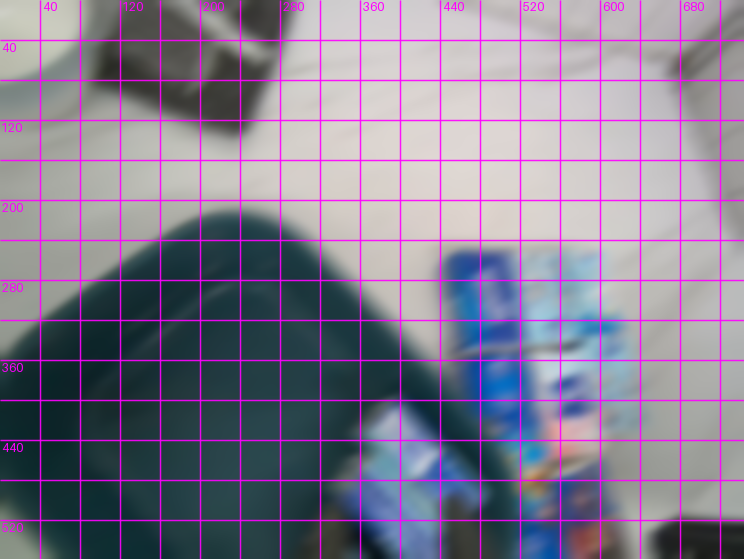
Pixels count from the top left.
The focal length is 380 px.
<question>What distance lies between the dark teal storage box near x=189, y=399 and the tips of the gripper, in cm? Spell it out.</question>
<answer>Eighteen centimetres</answer>
